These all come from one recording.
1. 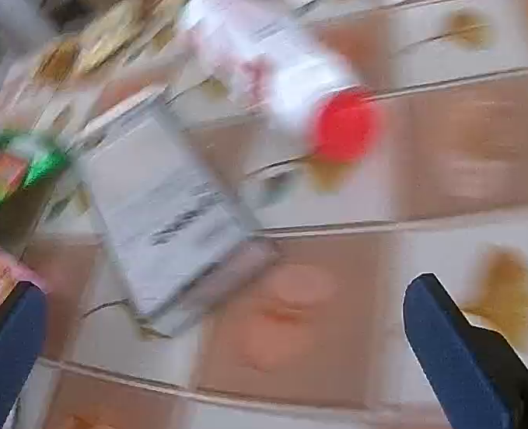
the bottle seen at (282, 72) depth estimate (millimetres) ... 264
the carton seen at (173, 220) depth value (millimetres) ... 270
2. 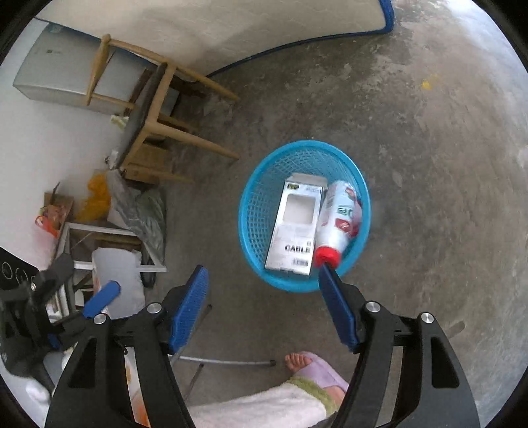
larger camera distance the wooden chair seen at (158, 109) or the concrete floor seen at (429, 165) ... wooden chair
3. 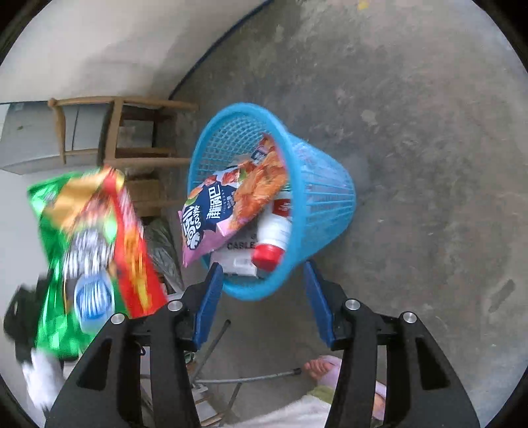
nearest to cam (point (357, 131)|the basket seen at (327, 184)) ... basket seen at (327, 184)
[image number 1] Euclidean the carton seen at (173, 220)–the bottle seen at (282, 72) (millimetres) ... 105
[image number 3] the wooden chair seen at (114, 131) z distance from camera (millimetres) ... 498
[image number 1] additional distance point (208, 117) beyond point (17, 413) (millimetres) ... 88
